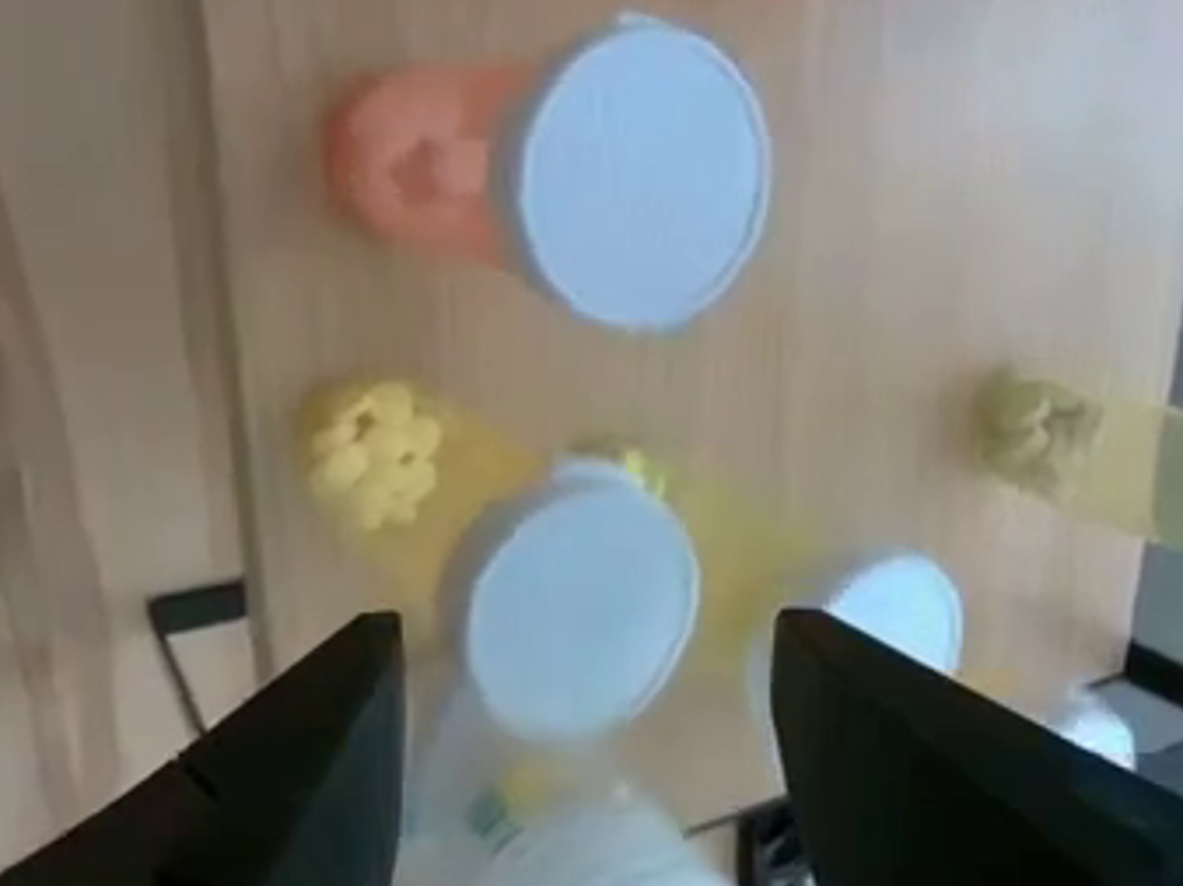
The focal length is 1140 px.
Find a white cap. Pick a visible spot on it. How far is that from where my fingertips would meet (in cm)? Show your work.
Where the fingertips would meet: pixel (617, 680), depth: about 10.9 cm
White cap: pixel (635, 141), depth: about 9.8 cm
Forward = object depth - fingertip depth = 9.8 - 10.9 = -1.1 cm
Right of the fingertips: about 0.1 cm
Down from the fingertips: about -4.8 cm
Straight-line distance = sqrt(forward^2 + right^2 + down^2) = sqrt((-1.1)^2 + 0.1^2 + (-4.8)^2) = 4.9 cm
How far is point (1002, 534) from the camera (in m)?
0.229
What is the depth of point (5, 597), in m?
0.289
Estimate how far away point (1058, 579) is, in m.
0.242
